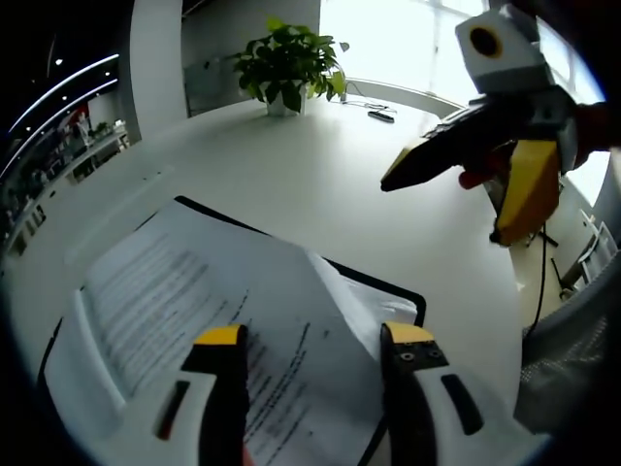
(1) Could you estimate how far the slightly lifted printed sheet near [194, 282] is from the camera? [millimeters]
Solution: about 141 mm
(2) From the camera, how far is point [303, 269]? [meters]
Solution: about 0.153 m
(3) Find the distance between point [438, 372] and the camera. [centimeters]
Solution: about 5.3 cm
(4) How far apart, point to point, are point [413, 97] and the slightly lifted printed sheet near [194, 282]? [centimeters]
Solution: about 223.4 cm
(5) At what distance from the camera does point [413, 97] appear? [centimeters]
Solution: about 152.1 cm
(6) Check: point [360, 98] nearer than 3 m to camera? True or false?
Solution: true
